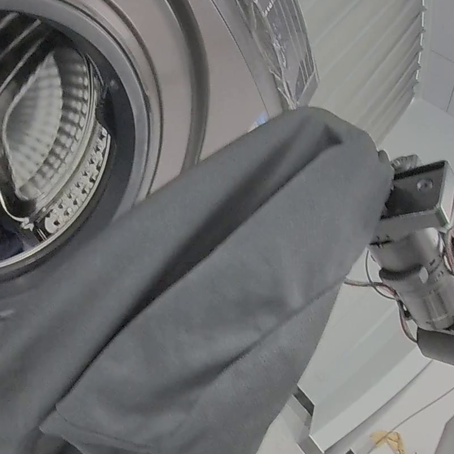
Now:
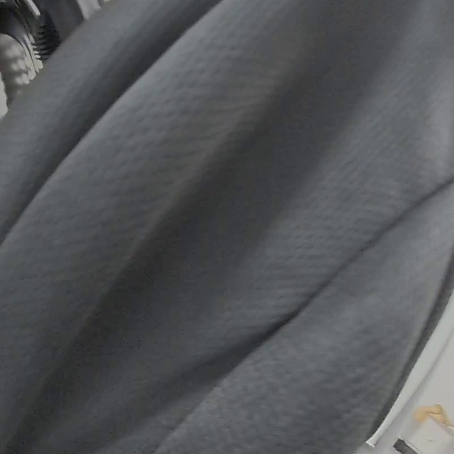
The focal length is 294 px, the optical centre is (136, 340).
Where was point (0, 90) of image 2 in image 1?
[57, 94]
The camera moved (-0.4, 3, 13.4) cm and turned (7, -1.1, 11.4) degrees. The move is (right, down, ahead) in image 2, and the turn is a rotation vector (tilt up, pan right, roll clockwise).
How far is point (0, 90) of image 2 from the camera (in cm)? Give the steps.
Same point in image 1: (57, 94)
Lens distortion: too large to triangulate
Depth ≈ 33.5 cm
